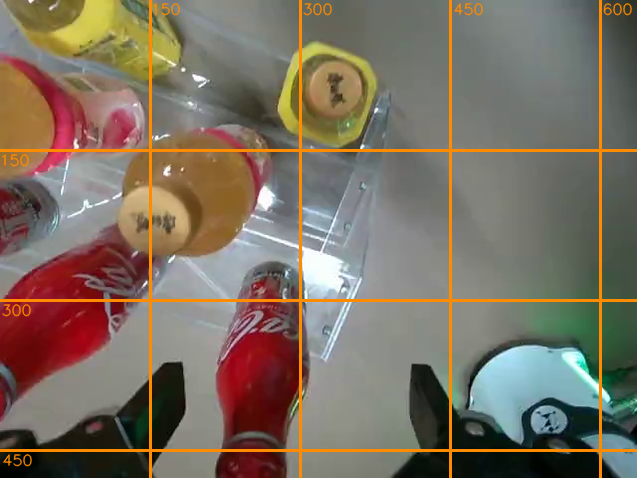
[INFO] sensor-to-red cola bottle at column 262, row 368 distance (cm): 19.0
